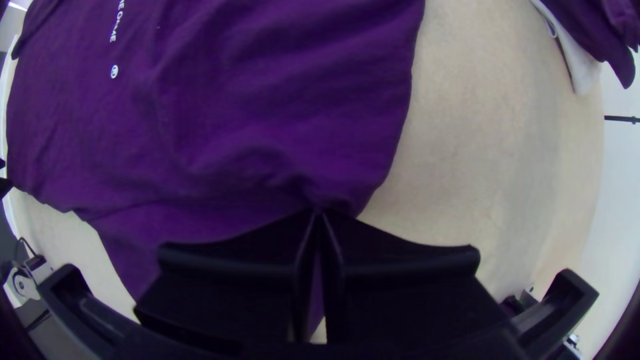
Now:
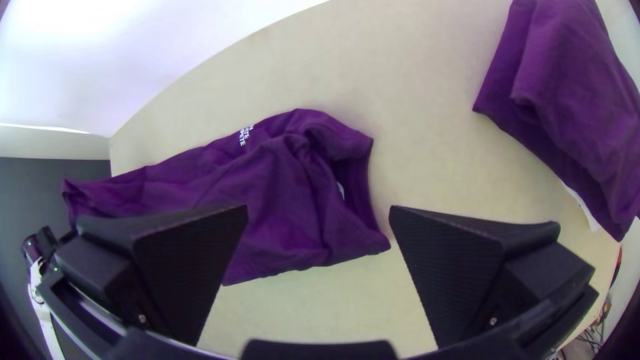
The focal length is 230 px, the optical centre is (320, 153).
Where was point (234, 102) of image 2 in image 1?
out of view
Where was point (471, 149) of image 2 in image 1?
out of view
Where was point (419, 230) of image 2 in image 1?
on the gripper
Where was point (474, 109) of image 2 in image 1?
out of view
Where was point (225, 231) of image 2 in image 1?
on the gripper
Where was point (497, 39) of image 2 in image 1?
out of view
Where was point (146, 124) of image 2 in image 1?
out of view
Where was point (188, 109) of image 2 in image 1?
out of view
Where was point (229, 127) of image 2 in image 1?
out of view
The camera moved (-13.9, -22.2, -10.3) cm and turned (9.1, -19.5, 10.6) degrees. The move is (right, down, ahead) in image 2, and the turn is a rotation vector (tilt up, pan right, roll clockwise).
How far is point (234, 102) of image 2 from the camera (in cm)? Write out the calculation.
Same point in image 1: out of view, so can't triangulate
Depth by eye ≈ 31.6 cm
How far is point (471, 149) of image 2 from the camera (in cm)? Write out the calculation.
Same point in image 1: out of view, so can't triangulate
Depth by eye ≈ 22.2 cm
